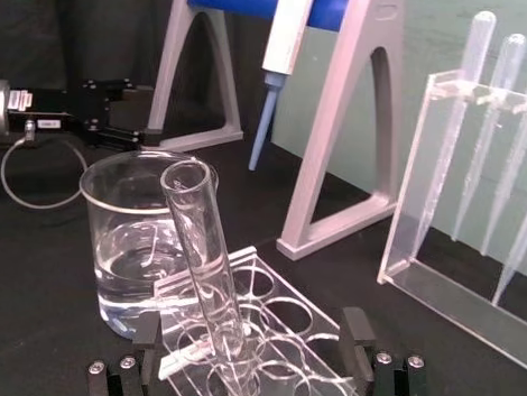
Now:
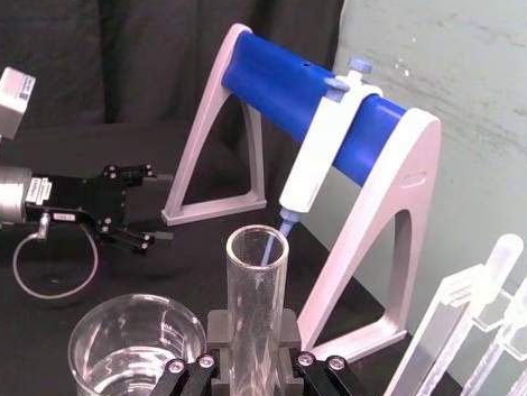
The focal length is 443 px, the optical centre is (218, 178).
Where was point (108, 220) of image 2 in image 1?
[95, 120]
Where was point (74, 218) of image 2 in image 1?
[59, 124]
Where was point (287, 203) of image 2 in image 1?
[270, 66]
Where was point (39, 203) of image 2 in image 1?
[22, 110]
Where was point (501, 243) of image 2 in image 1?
[476, 19]
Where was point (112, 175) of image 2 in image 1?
[92, 86]
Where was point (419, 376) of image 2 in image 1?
[420, 197]
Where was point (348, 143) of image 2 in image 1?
out of view
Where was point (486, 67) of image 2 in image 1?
out of view
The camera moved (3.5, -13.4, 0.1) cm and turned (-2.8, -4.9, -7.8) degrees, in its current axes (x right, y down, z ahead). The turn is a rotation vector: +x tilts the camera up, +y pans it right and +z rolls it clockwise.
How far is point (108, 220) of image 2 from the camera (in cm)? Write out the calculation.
In image 1: (95, 120)
Lens distortion: small
Without the rotation = (95, 120) rotated by (2.8, 4.9, 7.8) degrees = (144, 86)
Shift in y = 86 − 220 = -134 px
Pixels from centre = 86 − 178 = -92 px
Depth = (focal length × move down − pixels from centre × move ahead) ÷ shift = (443 × (-13.4) − (-92) × 0.1) ÷ (-134) = (-5936.2 − (-9.2)) ÷ (-134) = -5927 ÷ (-134) = 44.2 cm
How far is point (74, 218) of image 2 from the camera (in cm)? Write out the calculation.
In image 1: (59, 124)
Lens distortion: small
Without the rotation = (59, 124) rotated by (2.8, 4.9, 7.8) degrees = (109, 85)
Shift in y = 85 − 218 = -133 px
Pixels from centre = 85 − 178 = -93 px
Depth = (focal length × move down − pixels from centre × move ahead) ÷ shift = (443 × (-13.4) − (-93) × 0.1) ÷ (-133) = (-5936.2 − (-9.3)) ÷ (-133) = -5926.9 ÷ (-133) = 44.6 cm
